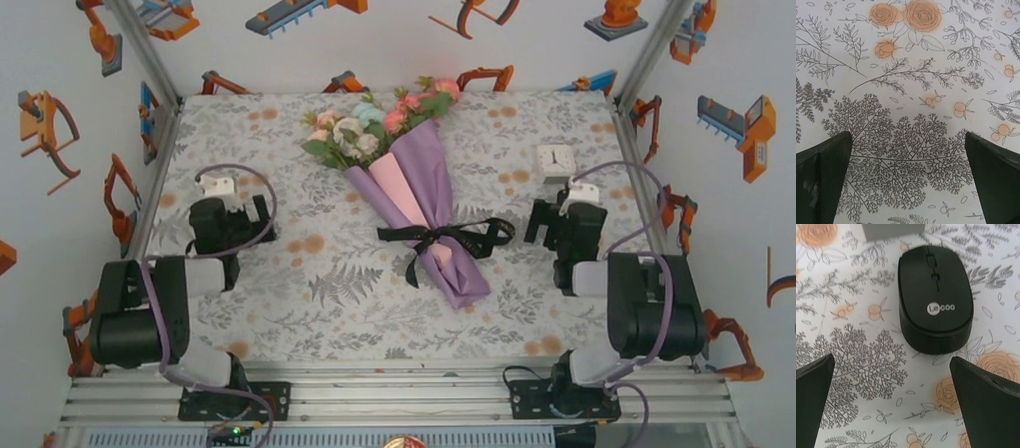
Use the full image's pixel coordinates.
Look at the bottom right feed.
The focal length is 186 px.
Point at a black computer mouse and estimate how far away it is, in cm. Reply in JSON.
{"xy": [935, 299], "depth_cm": 14.0}
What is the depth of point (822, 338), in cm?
16.6
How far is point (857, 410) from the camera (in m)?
0.154
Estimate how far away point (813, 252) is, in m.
0.183
